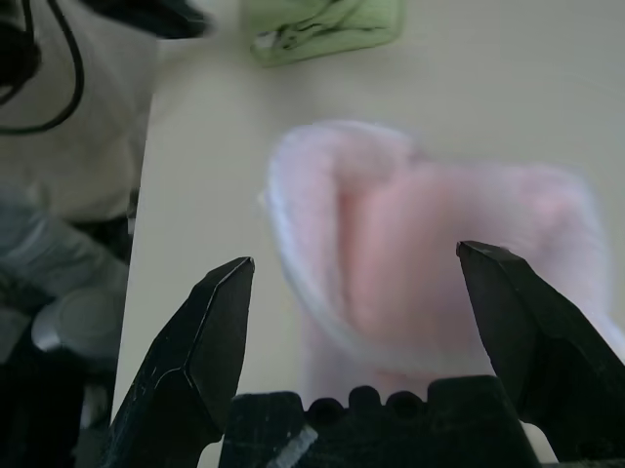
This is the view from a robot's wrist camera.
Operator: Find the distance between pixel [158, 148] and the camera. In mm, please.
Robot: Pixel [158, 148] lies at roughly 310 mm from the camera.
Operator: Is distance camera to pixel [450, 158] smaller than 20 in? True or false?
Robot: true
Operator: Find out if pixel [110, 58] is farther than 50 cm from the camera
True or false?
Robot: true
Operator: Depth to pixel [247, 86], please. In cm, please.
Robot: Looking through the camera, pixel [247, 86] is about 34.7 cm away.
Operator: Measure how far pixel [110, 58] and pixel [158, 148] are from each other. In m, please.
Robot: As the crow flies, pixel [110, 58] to pixel [158, 148] is 0.610 m.
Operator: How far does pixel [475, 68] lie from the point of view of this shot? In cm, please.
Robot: The depth of pixel [475, 68] is 33.0 cm.
